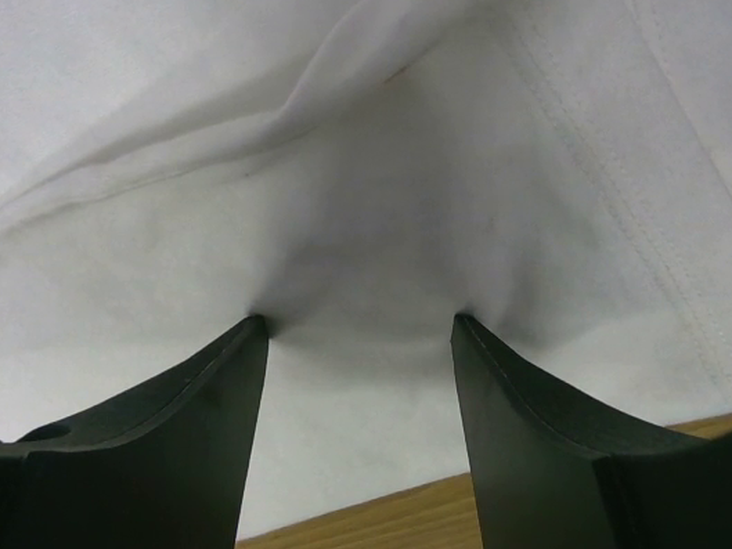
camera to pixel (440, 158) distance pls
113 mm
Pixel (39, 67) vs pixel (332, 379): is the first one nearer the camera? Write 1 for yes and 0 for no.
1
How far back from the lens is pixel (475, 112)?
106 mm
what depth is pixel (276, 368) at
158 mm
depth from camera for pixel (183, 430)
89 mm
